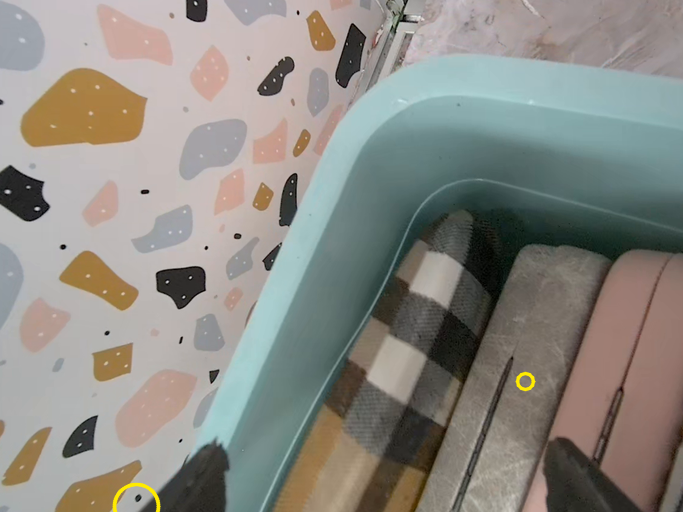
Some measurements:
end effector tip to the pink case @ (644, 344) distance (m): 0.076
